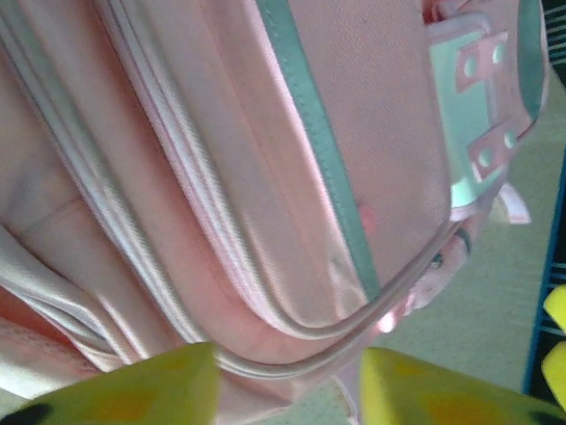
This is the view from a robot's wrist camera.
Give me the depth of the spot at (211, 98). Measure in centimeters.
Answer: 13.7 centimeters
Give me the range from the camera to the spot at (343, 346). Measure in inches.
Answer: 7.6 inches
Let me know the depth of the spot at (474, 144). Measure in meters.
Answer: 0.250 meters
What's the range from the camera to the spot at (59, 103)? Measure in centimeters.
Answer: 12.8 centimeters
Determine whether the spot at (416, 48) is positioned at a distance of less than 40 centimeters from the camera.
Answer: yes
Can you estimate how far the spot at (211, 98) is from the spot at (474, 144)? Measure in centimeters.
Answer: 18.3 centimeters
